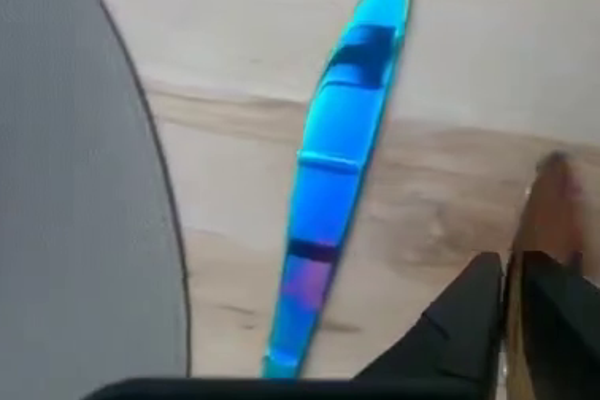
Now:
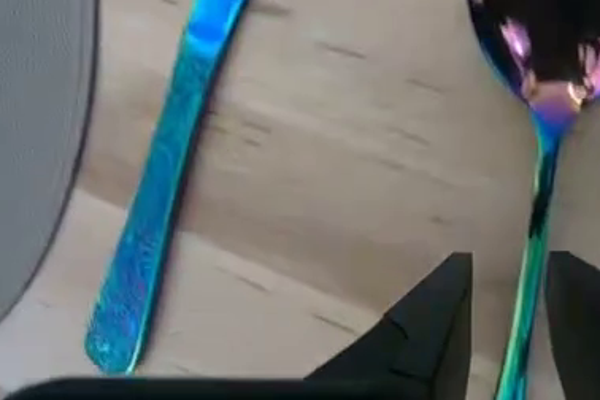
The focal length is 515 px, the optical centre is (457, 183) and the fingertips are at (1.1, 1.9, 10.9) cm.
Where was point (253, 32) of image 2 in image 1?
[327, 347]
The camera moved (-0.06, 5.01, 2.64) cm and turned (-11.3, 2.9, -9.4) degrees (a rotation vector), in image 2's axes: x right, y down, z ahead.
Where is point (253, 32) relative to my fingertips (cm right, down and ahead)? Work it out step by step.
Match in image 1: (327, 347)
Lens distortion: small
Corrected for the turn = (327, 347) rotated by (11.3, -2.9, 9.4) degrees = (288, 218)
Disparity in y = 218 − 32 = 186 px
Pixels from centre = 218 − 183 = 35 px
Depth = (focal length × move down − pixels from centre × move ahead) / disparity = (515 × 5.01 − 35 × 2.64) / 186 = (2580.15 − 92.4) / 186 = 2487.75 / 186 = 13.4 cm
Right of the camera = (x − centre x) × depth / focal length = (253 − 457) × 13.4 / 515 = -5.3 cm
Down from the camera = (y − centre y) × depth / focal length = (32 − 183) × 13.4 / 515 = -3.9 cm
Offset = (right, down, depth) − fingertips = (-5.3, -3.9, 13.4) − (1.1, 1.9, 10.9) = (-6.4, -5.8, 2.5) cm
Between the fingers? no
